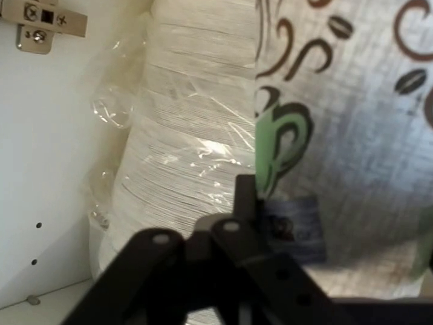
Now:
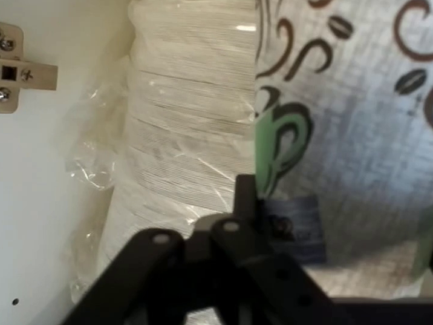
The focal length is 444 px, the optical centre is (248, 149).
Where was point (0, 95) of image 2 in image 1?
[37, 37]
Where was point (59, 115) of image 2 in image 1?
[85, 61]
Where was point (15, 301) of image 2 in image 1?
[38, 225]
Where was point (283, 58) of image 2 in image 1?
moved
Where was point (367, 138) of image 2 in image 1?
moved
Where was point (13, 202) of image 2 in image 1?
[42, 134]
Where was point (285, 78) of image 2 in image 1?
moved
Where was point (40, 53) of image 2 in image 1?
[72, 3]
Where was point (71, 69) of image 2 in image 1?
[97, 20]
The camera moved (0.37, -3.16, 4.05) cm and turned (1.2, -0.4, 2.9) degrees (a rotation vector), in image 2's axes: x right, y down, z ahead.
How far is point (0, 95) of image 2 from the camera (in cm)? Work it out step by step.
Match in image 1: (37, 37)
Lens distortion: small
With the camera's turn undone = (37, 37) rotated by (-1.2, 0.4, -2.9) degrees = (37, 58)
Parallax in x = 37 − 0 = 37 px
Pixels from centre = 37 − 248 = -211 px
Depth = (focal length × move right − pixels from centre × move ahead) ÷ parallax = (444 × 0.37 − (-211) × 4.05) ÷ 37 = (164.28 − (-854.55)) ÷ 37 = 1018.83 ÷ 37 = 27.5 cm
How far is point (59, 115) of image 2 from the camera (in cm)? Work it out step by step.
Match in image 1: (85, 61)
Lens distortion: small
With the camera's turn undone = (85, 61) rotated by (-1.2, 0.4, -2.9) degrees = (85, 79)
Parallax in y = 79 − 115 = -36 px
Pixels from centre = 79 − 149 = -70 px
Depth = (focal length × move down − pixels from centre × move ahead) ÷ parallax = (444 × (-3.16) − (-70) × 4.05) ÷ (-36) = (-1403.04 − (-283.5)) ÷ (-36) = -1119.54 ÷ (-36) = 31.1 cm
